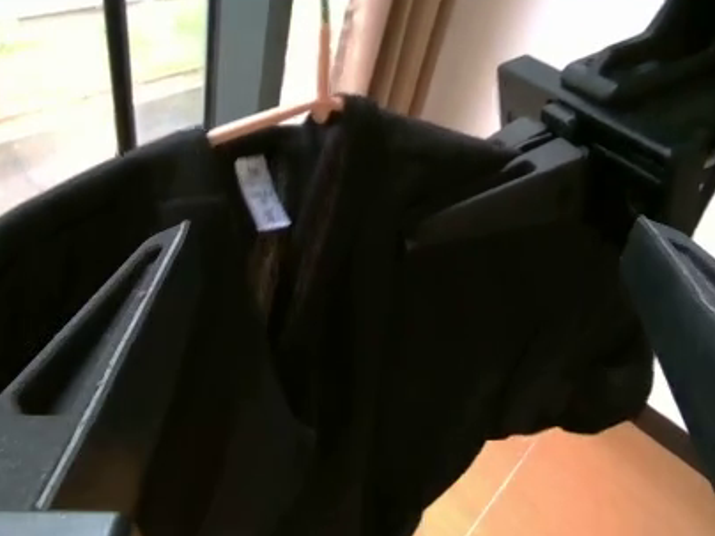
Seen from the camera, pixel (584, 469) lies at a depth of 1370 millimeters.
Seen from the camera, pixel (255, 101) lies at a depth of 1248 millimeters.
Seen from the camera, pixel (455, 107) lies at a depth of 1654 millimeters.
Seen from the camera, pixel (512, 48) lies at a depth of 1453 millimeters.
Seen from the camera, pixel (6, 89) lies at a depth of 1046 millimeters.
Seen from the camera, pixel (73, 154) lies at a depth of 1248 millimeters.
